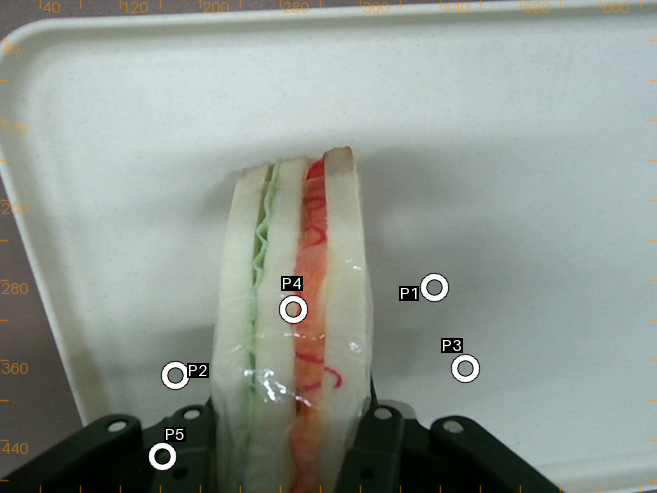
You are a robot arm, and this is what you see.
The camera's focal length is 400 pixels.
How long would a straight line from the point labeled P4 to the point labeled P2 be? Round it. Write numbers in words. eleven centimetres
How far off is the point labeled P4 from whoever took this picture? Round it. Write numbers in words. twelve centimetres
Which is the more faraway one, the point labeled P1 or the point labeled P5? the point labeled P1
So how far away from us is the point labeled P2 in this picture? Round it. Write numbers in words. twenty centimetres
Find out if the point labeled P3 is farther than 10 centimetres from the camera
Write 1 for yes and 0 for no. 1
